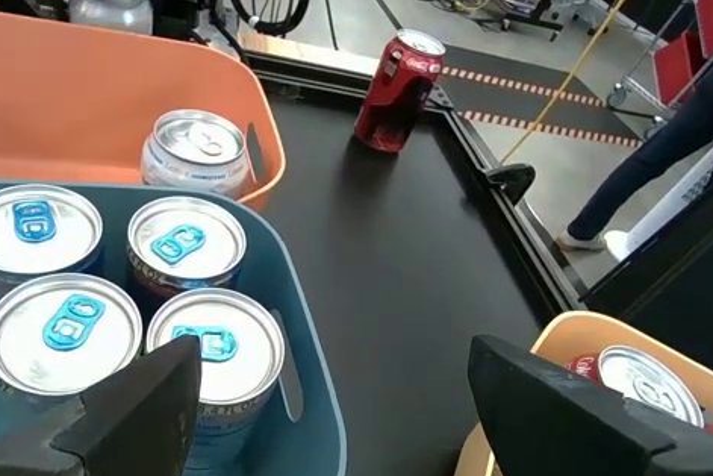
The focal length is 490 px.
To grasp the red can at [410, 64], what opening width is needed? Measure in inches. 2.3 in
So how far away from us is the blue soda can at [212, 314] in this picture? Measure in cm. 19.4 cm
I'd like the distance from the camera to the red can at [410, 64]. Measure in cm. 48.8 cm
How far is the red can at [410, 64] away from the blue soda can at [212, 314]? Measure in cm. 40.0 cm
